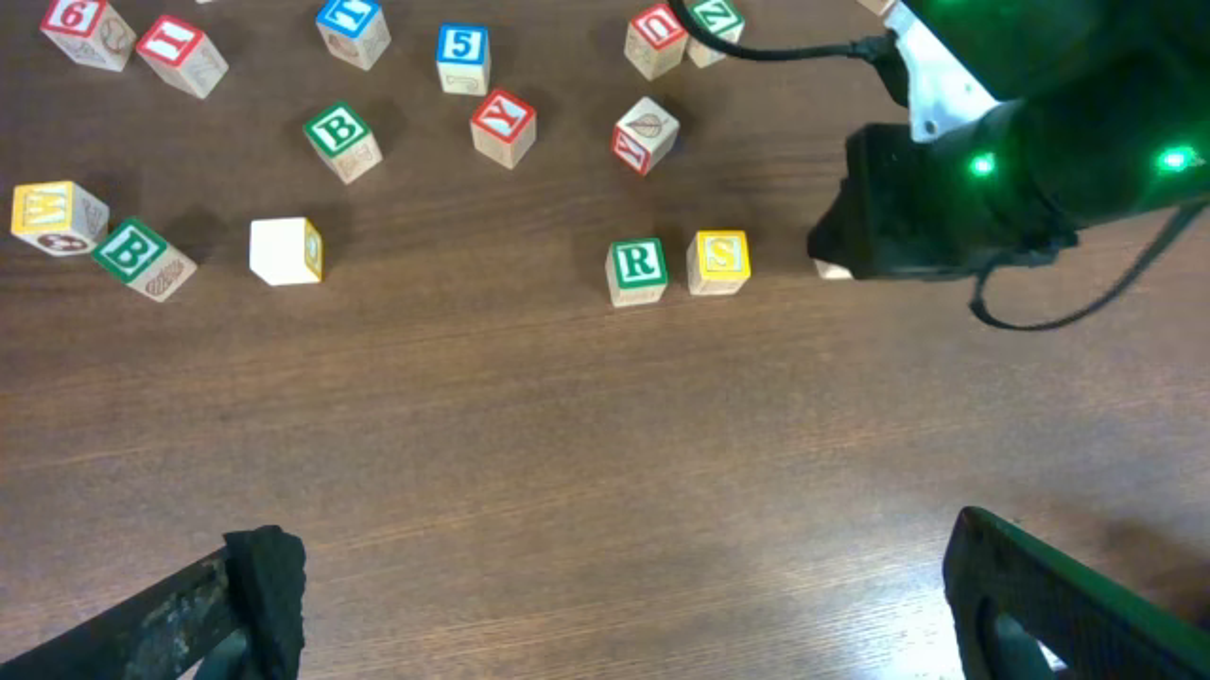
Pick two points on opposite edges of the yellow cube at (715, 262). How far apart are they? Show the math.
Physical size ~ 3.5 cm
Edges: (689, 262), (747, 262)
Apparent size = 747 - 689 = 58 px
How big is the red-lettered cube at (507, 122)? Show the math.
Physical size ~ 4.1 cm
Edges: (484, 154), (522, 103)
Apparent size = sqrt((522 - 484)**2 + (154 - 103)**2) = 64 px
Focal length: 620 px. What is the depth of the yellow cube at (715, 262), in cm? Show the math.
Distance from the camera = focal length * physical size / apparent size = 620 * 3.5 / 58 = 37.4 cm
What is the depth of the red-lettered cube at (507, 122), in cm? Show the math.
Distance from the camera = focal length * physical size / apparent size = 620 * 4.1 / 64 = 39.7 cm
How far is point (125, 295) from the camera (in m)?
0.36
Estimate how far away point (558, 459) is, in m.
0.35
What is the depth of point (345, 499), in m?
0.34
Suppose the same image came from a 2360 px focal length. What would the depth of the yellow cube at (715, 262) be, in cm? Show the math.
Distance from the camera = focal length * physical size / apparent size = 2360 * 3.5 / 58 = 142.4 cm
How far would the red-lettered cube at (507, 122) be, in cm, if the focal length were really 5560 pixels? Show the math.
Distance from the camera = focal length * physical size / apparent size = 5560 * 4.1 / 64 = 356.2 cm
